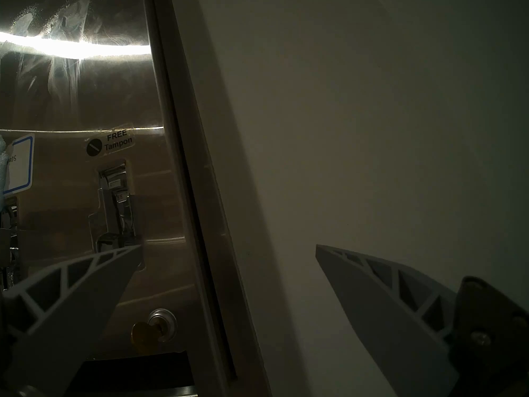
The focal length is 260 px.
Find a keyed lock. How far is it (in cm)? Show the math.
Pixel: (152, 332)
Endpoints: (133, 346), (174, 317)
Apparent span = √((174 − 133)² + (346 − 317)²) = 50 px
True span ≈ 3.2 cm
Distance = focal length × true span ÷ apparent span = 260 × 3.2 ÷ 50 = 16.6 cm
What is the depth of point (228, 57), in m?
0.289
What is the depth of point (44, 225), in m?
0.209
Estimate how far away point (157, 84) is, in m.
0.222
